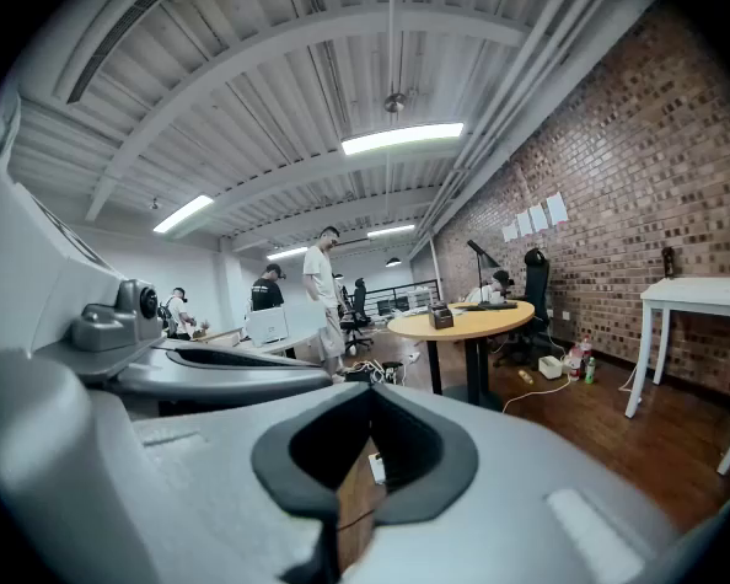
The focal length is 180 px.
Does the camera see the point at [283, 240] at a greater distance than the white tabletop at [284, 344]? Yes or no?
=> Yes
